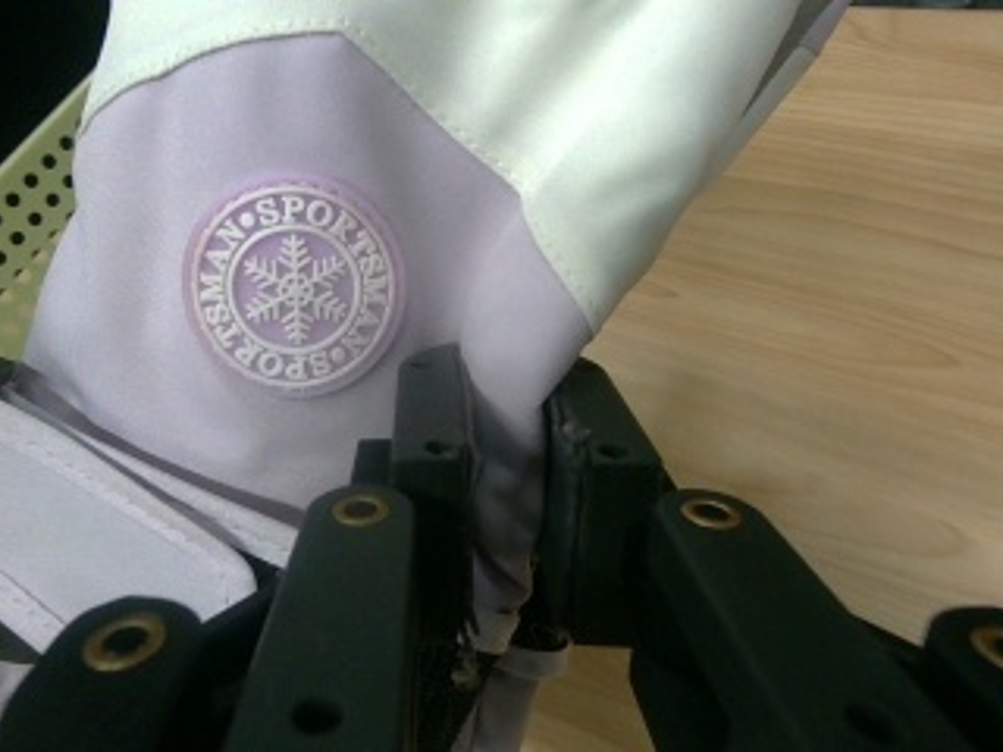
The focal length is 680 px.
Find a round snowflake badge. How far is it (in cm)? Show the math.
Location: (296, 286)
Edge pixels: (293, 180), (293, 390)
Apparent size = 390 - 180 = 210 px
Physical size: about 2.8 cm
Distance from the camera = focal length * physical size / apparent size = 680 * 2.8 / 210 = 9.1 cm
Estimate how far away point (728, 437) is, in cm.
24.8
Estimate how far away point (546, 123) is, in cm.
9.0
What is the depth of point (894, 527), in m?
0.216
